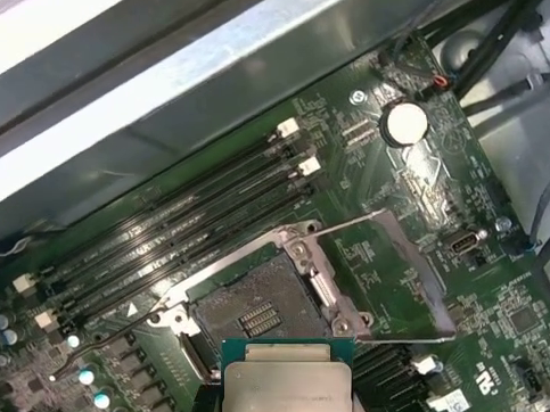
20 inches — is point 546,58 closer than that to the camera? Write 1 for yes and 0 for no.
1

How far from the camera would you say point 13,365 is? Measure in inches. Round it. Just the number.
9

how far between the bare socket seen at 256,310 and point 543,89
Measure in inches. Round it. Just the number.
8

